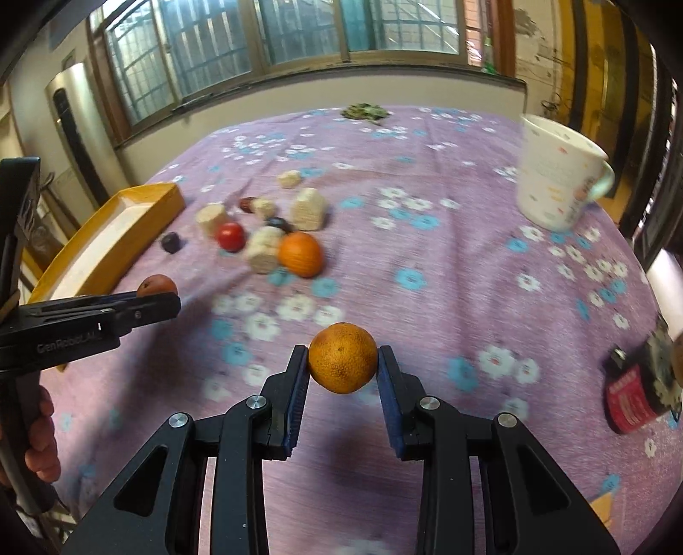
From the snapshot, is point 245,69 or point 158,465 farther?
point 245,69

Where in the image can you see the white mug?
(555, 179)

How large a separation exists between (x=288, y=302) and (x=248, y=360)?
52 mm

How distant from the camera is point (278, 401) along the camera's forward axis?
7.8 centimetres

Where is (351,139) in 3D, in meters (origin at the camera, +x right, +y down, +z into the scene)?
(0.021, -0.253, 0.407)

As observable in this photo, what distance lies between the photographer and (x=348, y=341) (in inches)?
4.17

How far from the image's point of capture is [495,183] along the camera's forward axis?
0.880 ft

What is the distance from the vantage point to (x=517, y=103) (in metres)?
0.839

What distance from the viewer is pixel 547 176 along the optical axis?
17.1cm

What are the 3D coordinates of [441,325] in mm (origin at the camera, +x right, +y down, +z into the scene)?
(66, 26, 161)

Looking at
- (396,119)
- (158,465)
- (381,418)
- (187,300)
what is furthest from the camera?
(396,119)

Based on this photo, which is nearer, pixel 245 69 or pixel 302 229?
pixel 302 229

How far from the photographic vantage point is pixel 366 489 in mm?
100

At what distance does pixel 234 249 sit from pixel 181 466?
0.214 metres

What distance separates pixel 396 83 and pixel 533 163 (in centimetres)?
113.4

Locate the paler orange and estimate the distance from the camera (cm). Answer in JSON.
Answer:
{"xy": [342, 363], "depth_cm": 10.2}

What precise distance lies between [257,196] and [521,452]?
0.336 meters

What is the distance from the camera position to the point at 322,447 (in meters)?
0.120

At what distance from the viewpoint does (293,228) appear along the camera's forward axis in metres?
0.245
